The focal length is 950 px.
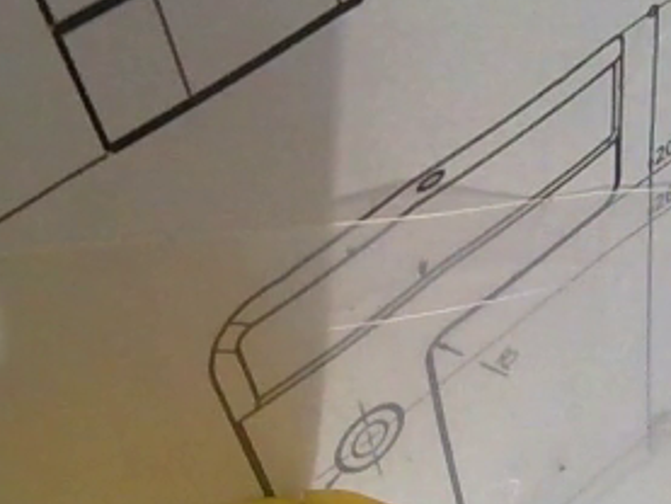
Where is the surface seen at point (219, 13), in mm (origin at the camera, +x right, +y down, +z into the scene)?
(-7, -15, 60)

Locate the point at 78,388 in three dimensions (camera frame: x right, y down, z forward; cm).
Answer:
(-1.9, 1.0, 6.8)

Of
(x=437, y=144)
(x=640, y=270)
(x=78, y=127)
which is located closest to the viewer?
(x=78, y=127)

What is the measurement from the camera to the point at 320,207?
0.076m

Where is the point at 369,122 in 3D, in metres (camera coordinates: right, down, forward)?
(0.003, -0.010, 0.074)

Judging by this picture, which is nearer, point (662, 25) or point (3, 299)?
point (3, 299)

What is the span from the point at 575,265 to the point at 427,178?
30 millimetres

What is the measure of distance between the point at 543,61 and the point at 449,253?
1.9cm

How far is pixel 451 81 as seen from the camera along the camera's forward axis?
0.256 feet

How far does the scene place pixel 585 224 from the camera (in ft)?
0.336

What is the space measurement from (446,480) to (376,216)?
0.042 m

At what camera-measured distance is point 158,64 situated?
0.192 ft

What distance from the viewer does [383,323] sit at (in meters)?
0.089

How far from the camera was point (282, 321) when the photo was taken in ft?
0.263

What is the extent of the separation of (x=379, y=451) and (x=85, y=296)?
0.043 metres

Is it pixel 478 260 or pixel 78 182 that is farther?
pixel 478 260

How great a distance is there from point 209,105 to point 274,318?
2.3cm

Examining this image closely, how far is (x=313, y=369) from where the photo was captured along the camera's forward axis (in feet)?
0.280

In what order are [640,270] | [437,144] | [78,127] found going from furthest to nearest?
[640,270], [437,144], [78,127]

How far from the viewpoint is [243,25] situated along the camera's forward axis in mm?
61

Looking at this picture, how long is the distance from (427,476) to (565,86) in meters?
0.046

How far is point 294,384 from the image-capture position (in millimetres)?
85

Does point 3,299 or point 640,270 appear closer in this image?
point 3,299
